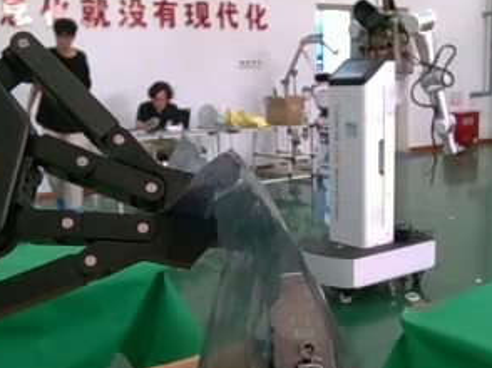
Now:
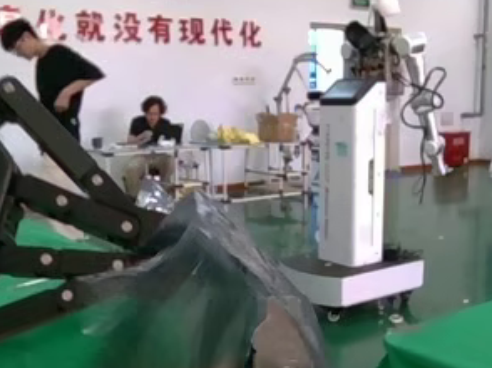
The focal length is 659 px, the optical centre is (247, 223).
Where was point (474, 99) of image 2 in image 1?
[483, 78]
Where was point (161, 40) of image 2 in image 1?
[166, 25]
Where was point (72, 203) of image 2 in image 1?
[94, 163]
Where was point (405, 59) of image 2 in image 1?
[414, 37]
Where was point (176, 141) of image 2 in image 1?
[184, 126]
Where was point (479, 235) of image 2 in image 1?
[490, 214]
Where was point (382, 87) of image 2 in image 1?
[391, 66]
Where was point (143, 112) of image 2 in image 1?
[149, 98]
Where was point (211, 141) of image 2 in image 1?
[219, 125]
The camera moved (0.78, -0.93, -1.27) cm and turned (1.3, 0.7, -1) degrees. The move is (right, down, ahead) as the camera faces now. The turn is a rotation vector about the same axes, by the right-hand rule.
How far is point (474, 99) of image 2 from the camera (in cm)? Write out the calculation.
In image 1: (483, 78)
Lens distortion: small
With the camera's turn undone = (483, 78) rotated by (-1.3, -0.7, 1) degrees = (475, 98)
Disparity in x = 475 - 474 = 1 px, too small to triangulate
Depth: about 772.9 cm
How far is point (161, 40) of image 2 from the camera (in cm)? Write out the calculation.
In image 1: (166, 25)
Lens distortion: small
With the camera's turn undone = (166, 25) rotated by (-1.3, -0.7, 1) degrees = (162, 39)
Disparity in x = 162 - 161 = 1 px, too small to triangulate
Depth: about 592.0 cm
